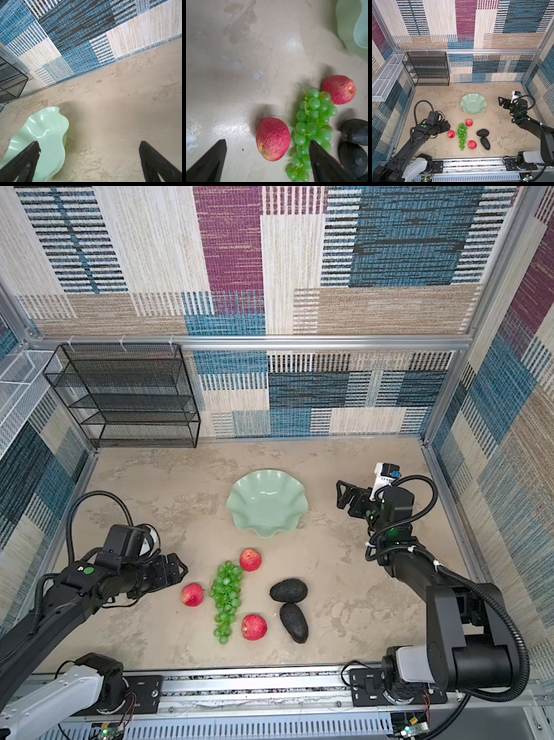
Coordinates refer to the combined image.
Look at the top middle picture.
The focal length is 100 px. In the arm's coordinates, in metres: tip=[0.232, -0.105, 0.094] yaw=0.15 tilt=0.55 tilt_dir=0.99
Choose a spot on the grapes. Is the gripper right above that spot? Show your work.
Grapes: at (312, 119)
Where the gripper would land: (247, 117)
Error right in the picture ~ 0.109 m
Error up in the picture ~ -0.008 m
Picture right, in the arm's axes = (cos(yaw), sin(yaw)) = (cos(0.15), sin(0.15)) = (0.989, 0.149)
Picture up, in the arm's axes = (-sin(yaw), cos(yaw)) = (-0.149, 0.989)
Move = error right * picture right + error up * picture up = 0.109 * (0.989, 0.149) + (-0.008) * (-0.149, 0.989) = (0.109, 0.008) m
Target = tip + move = (0.232, -0.105) + (0.109, 0.008) = (0.341, -0.097) m
Distance to move = sqrt(0.109**2 + 0.008**2) = 0.109 m
Lined up (within 0.02 m)? 0.109 >= 0.02, so no
